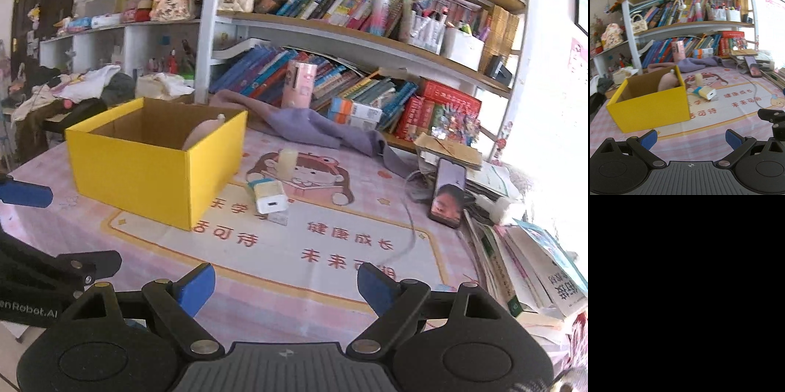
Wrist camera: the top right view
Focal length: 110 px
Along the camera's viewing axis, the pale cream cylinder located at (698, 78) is 0.50m out.
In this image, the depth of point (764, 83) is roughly 0.46m.
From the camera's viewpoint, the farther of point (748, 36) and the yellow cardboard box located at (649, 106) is point (748, 36).
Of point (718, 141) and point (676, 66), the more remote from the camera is point (676, 66).
